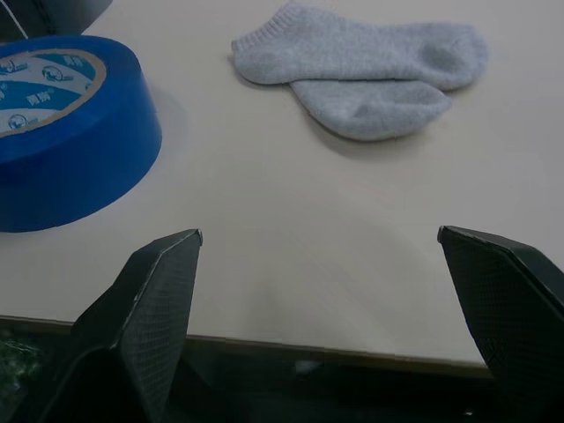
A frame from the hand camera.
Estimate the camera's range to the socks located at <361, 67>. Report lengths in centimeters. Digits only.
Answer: 25.2
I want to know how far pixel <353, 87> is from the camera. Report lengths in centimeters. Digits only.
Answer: 24.2
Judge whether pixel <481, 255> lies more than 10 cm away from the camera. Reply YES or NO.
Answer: NO
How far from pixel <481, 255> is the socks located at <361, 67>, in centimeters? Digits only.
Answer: 21.0
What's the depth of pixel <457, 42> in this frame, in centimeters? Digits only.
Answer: 26.8
